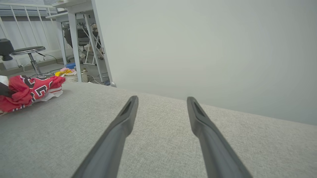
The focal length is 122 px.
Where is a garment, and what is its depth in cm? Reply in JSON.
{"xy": [27, 92], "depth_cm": 29.0}
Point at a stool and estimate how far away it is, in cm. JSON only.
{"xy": [28, 51], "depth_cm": 121.8}
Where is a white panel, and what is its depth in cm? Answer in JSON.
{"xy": [198, 49], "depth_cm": 46.1}
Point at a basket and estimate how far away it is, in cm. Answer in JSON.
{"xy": [74, 77], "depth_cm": 129.8}
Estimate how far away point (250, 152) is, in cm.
17.4
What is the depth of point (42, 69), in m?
2.17
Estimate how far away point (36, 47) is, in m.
1.34
